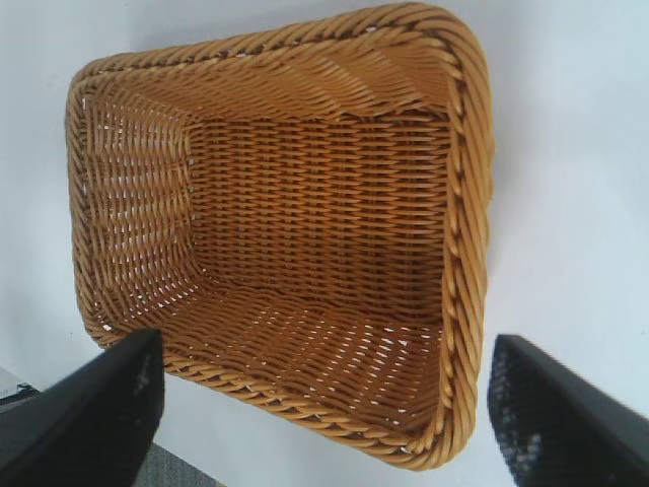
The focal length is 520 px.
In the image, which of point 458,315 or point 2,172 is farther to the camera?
point 2,172

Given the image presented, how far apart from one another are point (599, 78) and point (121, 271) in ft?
1.05

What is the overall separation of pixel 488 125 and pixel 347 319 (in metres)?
0.17

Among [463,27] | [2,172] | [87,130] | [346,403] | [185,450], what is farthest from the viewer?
[2,172]

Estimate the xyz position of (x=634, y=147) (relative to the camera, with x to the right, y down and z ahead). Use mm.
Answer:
(140, -38, 239)

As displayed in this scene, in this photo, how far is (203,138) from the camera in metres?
0.38

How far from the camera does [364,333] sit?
30.6 centimetres

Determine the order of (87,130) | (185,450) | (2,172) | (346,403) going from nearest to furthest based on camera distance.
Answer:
(346,403)
(87,130)
(185,450)
(2,172)

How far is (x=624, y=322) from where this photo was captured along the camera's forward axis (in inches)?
9.81

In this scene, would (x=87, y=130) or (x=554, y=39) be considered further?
(x=87, y=130)

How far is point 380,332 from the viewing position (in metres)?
0.30

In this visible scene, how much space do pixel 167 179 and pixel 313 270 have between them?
137 millimetres

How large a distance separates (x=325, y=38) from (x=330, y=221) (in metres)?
0.13

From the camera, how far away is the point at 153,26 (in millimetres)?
407

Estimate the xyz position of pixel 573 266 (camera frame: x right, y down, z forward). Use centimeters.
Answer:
(12.1, 1.7, 25.9)

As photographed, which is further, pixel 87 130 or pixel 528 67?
pixel 87 130

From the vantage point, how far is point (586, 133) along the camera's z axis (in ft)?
0.82

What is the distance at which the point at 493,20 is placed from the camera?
268 mm

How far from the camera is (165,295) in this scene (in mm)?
386

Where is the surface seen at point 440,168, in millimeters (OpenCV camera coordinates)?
(62, -35, 285)

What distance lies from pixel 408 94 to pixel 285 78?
0.211ft

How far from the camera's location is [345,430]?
9.09 inches

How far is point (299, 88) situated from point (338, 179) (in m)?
0.07
